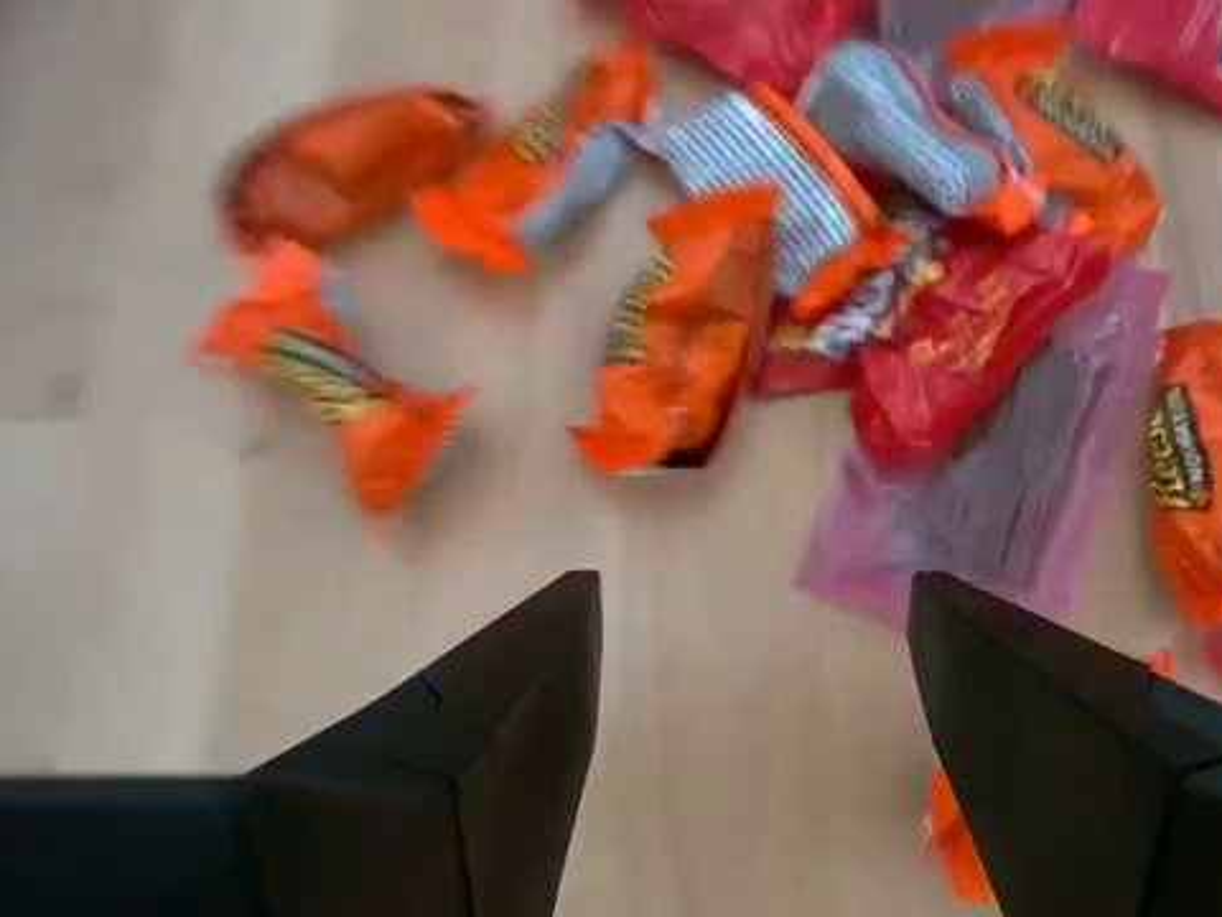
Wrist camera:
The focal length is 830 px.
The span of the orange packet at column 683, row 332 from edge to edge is 3 cm.
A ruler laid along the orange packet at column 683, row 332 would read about 7 cm.
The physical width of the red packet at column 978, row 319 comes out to 3 cm.
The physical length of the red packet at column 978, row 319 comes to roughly 7 cm.
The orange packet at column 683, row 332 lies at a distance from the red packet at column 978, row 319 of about 7 cm.
